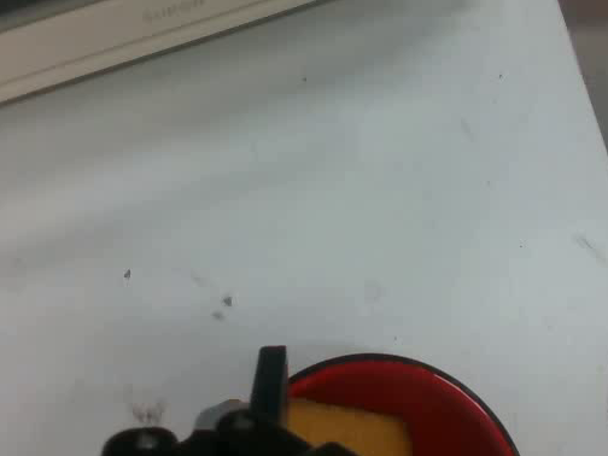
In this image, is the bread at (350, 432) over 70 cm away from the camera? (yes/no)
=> no
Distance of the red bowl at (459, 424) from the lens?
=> ~39.8 cm
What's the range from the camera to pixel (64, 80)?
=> ~53.6 cm
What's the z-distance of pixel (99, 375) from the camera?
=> ~46.3 cm
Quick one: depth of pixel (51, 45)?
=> ~50.4 cm
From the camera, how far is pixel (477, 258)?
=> ~48.2 cm
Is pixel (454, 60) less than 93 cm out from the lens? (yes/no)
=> yes
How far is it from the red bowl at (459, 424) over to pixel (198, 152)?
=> ~26.6 cm
